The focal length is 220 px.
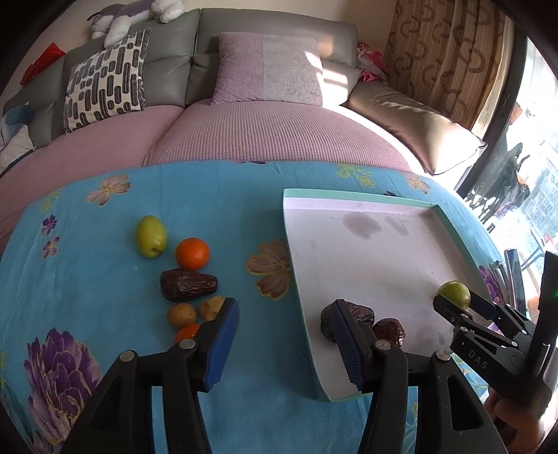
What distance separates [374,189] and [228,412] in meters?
0.383

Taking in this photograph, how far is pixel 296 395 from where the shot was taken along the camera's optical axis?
0.147 m

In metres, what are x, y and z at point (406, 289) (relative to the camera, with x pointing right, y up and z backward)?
(0.150, -0.053, -0.226)

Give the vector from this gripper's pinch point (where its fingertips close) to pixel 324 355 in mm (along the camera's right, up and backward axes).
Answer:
(37, -63, -41)

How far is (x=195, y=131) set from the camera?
409 millimetres

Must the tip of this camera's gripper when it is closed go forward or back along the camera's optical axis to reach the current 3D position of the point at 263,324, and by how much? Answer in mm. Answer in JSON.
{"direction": "forward", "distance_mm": 54}

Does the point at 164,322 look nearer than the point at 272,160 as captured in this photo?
Yes

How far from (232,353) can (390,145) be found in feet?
2.049

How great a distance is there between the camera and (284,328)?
0.607 feet

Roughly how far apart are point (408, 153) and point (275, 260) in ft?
1.844

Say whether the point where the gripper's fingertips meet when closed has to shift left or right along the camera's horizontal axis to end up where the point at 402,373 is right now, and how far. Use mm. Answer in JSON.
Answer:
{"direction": "right", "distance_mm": 42}

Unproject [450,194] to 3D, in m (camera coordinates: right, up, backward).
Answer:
(0.434, 0.135, -0.418)

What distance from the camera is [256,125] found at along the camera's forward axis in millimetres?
439

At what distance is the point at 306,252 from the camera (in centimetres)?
23.9

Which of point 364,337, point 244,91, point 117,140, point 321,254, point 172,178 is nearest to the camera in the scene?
point 364,337

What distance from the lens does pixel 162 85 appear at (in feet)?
1.868

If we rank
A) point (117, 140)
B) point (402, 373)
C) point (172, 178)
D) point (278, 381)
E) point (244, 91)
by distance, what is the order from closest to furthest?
point (402, 373)
point (278, 381)
point (172, 178)
point (117, 140)
point (244, 91)

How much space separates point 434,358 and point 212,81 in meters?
0.957

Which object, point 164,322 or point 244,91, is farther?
point 244,91

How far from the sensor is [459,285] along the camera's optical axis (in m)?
0.174

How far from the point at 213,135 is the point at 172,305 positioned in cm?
37.2

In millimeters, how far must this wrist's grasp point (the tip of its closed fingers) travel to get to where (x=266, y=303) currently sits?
73

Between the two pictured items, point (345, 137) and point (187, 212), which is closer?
point (187, 212)

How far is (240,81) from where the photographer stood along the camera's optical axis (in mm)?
531

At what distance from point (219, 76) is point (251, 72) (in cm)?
11.7

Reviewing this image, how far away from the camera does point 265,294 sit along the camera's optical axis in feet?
0.671

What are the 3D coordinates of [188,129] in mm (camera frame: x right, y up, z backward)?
(-223, 275, -417)
